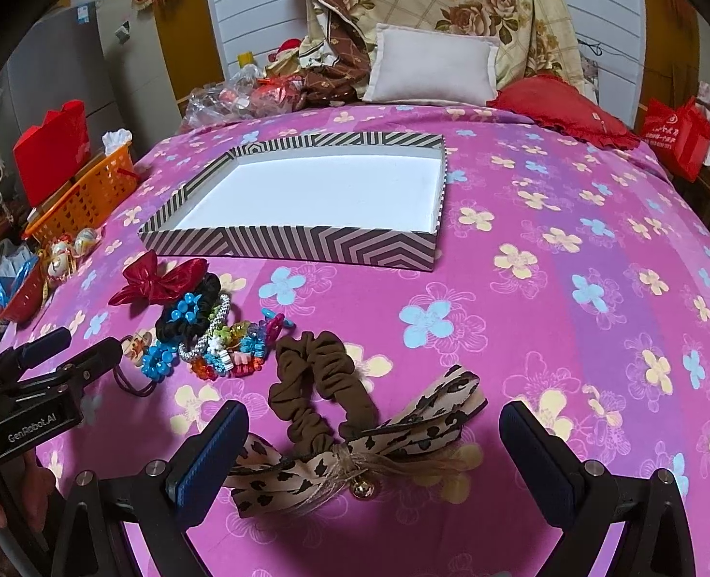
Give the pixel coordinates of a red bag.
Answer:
[676, 135]

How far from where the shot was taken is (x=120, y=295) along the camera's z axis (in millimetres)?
219

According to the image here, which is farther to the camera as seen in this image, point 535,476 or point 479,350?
point 479,350

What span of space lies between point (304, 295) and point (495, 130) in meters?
0.494

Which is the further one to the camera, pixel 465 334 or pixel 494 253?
pixel 494 253

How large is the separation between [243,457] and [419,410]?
8.1 centimetres

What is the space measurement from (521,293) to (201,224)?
0.346m

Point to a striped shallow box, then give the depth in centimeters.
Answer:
[289, 254], 24.5 centimeters

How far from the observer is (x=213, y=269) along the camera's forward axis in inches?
10.35

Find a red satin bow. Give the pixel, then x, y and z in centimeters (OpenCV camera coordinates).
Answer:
(161, 281), at (-18.5, -1.1, 24.2)

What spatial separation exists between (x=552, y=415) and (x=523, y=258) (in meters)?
0.137

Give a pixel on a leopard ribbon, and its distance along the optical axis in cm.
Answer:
(347, 425), 13.6 cm

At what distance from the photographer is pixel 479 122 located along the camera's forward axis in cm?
49.4

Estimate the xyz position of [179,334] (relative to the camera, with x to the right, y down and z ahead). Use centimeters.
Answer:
(-12.8, 3.0, 18.8)

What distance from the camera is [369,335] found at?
0.191 m

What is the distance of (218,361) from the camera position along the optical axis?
0.177m

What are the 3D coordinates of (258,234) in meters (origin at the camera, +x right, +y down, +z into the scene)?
(-0.079, -0.045, 0.234)

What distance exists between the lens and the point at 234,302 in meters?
0.228

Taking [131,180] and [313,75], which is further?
[313,75]

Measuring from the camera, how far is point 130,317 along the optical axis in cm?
23.9

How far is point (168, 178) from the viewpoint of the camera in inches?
20.23
